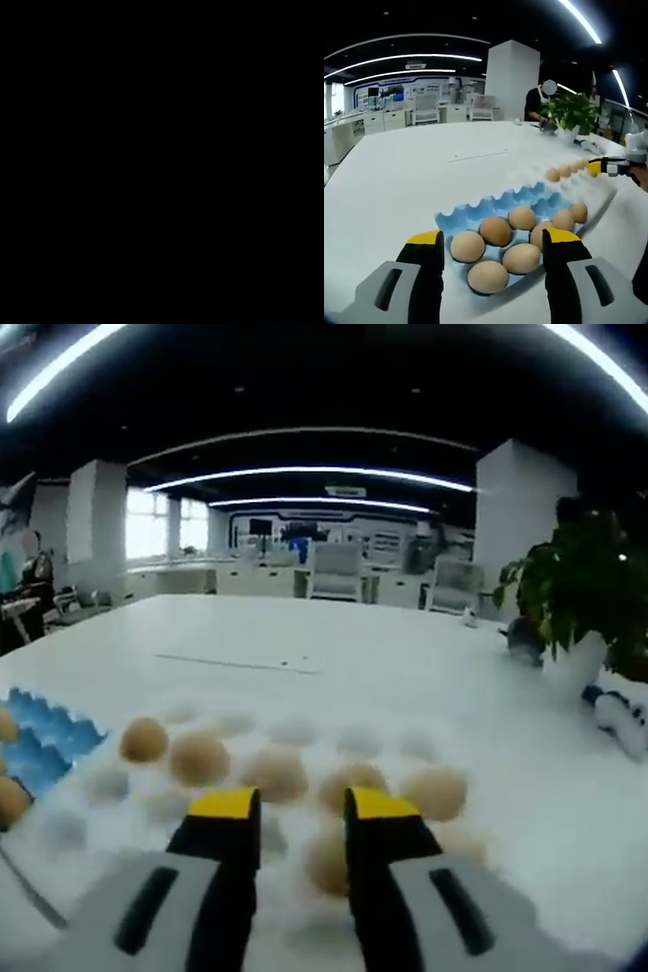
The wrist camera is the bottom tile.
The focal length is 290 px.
- nearest pick (the egg at pixel [327, 857], the white tray at pixel [300, 729]): the egg
- the point at [303, 830] depth: 132 millimetres
- Distance (the egg at pixel [327, 857], the white tray at pixel [300, 729]): 130 millimetres
- range offset the point at [409, 567] behind the point at [389, 653]: 2542 millimetres
- line length the point at [409, 567] to the point at [120, 597]: 3626 millimetres
- less depth (the point at [305, 566] vs the point at [536, 694]): the point at [536, 694]
- the point at [120, 597]/the point at [87, 765] farther from lens: the point at [120, 597]
